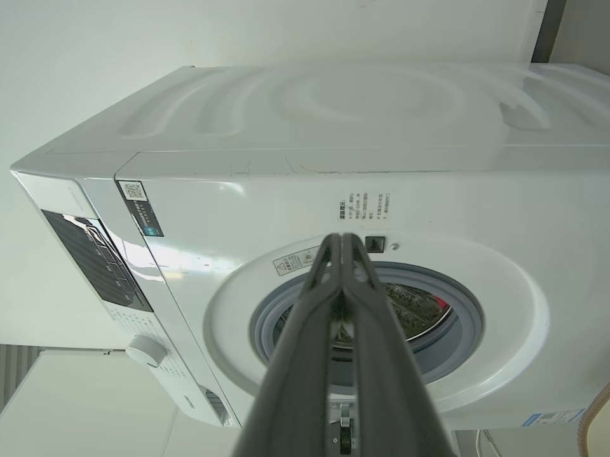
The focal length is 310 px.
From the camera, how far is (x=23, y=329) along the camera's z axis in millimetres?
1505

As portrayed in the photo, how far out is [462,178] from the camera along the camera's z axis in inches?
10.43

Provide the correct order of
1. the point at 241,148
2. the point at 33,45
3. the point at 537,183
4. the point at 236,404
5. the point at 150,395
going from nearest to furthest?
the point at 537,183, the point at 241,148, the point at 236,404, the point at 33,45, the point at 150,395

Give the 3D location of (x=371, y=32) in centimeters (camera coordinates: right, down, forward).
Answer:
(15.2, -45.2, 70.6)

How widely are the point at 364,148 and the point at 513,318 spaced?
1.078ft

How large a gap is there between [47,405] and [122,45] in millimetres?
1434

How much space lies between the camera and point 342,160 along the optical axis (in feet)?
0.96

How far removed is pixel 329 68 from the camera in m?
0.63

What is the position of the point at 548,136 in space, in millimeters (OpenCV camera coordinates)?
(261, -100, 311)

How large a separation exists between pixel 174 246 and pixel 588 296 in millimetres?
488

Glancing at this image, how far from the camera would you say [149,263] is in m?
0.37

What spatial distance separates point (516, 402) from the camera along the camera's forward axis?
0.53 m

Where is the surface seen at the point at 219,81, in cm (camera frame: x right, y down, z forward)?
(-14.8, -25.7, 56.3)

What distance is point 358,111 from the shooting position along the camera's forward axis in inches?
15.94

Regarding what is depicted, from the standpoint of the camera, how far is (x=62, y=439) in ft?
4.07

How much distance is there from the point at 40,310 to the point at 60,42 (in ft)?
3.75

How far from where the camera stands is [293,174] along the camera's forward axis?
11.04 inches

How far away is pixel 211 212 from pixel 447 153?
0.763 ft

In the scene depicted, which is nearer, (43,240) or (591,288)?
(591,288)

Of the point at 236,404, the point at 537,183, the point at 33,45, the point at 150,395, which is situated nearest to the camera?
the point at 537,183

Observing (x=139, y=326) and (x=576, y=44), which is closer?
(x=139, y=326)

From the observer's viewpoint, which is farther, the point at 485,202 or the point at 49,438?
the point at 49,438

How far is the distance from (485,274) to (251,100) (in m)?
0.39
